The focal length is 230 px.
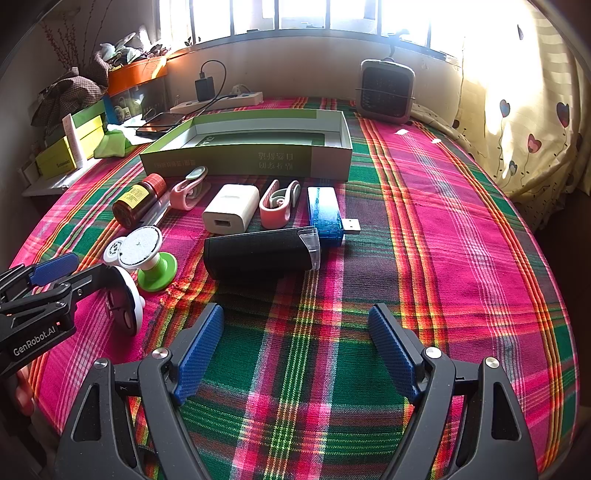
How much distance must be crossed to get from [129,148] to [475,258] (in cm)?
52.8

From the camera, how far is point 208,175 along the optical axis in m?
0.227

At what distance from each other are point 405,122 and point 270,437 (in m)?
0.516

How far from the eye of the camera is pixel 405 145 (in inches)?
11.75

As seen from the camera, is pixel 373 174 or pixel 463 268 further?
pixel 373 174

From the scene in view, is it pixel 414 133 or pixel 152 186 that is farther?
pixel 414 133

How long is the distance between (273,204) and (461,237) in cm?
16.7

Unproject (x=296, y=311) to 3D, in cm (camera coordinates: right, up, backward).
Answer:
(0.2, -3.6, -12.4)

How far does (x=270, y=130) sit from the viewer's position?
1.033 ft

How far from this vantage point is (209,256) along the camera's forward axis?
12.3 cm

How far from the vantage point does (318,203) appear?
0.165 metres

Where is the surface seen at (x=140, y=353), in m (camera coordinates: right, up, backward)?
(-0.090, -0.062, -0.101)

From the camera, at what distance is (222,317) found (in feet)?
0.378

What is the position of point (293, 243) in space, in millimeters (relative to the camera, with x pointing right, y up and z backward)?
(0, 2, -125)

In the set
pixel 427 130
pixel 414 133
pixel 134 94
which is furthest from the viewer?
pixel 134 94

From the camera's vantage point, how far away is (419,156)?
274 millimetres

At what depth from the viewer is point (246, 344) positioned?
0.110 meters

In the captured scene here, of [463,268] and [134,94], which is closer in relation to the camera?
[463,268]

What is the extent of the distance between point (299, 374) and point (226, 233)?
11.1 cm

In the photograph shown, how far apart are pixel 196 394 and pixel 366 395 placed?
0.085 m

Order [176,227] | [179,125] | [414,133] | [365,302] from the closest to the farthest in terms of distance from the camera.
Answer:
[365,302], [176,227], [179,125], [414,133]

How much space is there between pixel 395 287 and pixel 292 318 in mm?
67

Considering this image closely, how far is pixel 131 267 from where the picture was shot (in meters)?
0.108
